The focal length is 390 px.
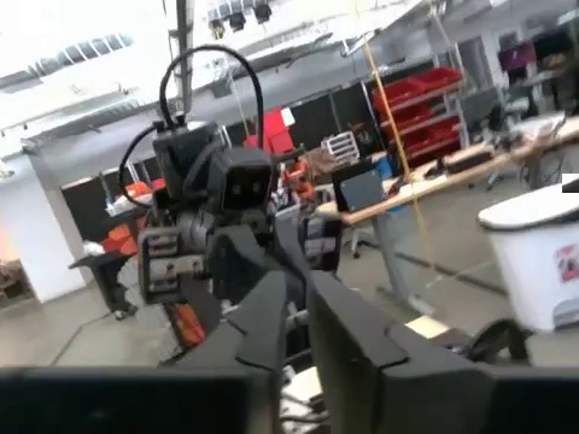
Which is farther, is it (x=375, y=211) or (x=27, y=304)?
(x=27, y=304)

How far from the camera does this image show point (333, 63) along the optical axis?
5077 mm

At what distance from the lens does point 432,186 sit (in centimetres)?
228.0

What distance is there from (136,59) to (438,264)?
142.94 inches

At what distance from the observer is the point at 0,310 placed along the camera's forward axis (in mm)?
5098

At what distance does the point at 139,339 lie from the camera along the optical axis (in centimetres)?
345.1

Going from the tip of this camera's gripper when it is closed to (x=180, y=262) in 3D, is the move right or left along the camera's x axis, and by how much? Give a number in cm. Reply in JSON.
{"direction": "left", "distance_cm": 8.7}

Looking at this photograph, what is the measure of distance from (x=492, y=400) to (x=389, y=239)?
2.668 meters

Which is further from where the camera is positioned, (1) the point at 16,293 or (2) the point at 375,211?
(1) the point at 16,293

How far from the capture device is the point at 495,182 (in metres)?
4.819

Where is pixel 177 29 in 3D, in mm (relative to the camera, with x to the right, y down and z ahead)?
(-826, -1385, 2801)

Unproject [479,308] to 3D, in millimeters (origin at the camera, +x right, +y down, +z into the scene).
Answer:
(1107, 534, 2369)

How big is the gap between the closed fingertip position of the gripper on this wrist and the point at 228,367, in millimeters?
54

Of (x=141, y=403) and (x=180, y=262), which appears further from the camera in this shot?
(x=180, y=262)

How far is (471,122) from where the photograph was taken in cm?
336.8

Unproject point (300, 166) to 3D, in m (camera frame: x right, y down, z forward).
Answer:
(0.062, -0.296, 2.320)

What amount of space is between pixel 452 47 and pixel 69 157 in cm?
511.7

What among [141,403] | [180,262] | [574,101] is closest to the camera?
[141,403]

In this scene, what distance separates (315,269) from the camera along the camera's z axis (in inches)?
14.75

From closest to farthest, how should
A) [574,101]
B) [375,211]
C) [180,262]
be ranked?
[180,262] < [375,211] < [574,101]

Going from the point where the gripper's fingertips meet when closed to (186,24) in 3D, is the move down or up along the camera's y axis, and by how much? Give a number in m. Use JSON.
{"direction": "up", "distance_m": 1.407}

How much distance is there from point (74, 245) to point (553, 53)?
6288 millimetres

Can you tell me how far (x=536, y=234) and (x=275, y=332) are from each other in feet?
6.855

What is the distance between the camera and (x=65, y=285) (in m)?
5.039

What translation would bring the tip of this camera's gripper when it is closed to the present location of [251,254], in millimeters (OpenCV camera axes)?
(-30, 9, 182)

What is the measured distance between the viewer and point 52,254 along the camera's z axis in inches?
196.28

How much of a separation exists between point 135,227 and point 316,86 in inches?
134.15
